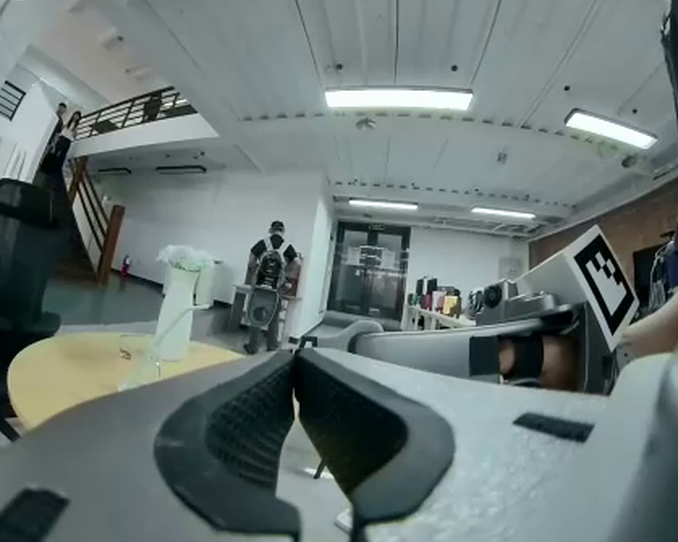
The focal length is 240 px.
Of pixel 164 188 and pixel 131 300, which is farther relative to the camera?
pixel 164 188

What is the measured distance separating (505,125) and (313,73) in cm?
226.0

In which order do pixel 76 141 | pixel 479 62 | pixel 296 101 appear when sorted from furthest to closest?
pixel 76 141, pixel 296 101, pixel 479 62

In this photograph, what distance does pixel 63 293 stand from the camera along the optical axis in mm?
1715

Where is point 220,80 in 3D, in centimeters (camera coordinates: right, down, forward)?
(-120.3, -203.8, 192.5)

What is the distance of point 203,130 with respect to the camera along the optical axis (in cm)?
272.5

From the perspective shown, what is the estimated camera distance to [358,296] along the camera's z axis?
5.794 metres

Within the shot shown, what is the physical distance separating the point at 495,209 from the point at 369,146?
262.2 centimetres

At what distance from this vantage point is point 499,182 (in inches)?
146.01

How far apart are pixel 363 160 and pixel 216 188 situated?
8.762 ft

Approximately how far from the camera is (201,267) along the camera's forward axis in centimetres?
57.7

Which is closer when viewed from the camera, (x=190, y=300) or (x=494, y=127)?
(x=190, y=300)

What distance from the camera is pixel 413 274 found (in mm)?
5733

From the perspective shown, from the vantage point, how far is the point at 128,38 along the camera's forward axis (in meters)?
0.939

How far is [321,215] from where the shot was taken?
4122 mm

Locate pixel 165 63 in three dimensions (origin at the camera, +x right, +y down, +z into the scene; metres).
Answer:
(-1.506, -1.857, 1.368)

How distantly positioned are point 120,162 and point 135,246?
6.490ft

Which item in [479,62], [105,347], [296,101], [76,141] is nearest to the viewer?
[105,347]

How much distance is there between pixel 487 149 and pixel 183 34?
3.757 m

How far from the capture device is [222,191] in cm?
389.9

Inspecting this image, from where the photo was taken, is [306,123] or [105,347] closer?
[105,347]

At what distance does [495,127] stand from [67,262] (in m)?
6.157

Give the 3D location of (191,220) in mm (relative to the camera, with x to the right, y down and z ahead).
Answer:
(-2659, -864, 3864)
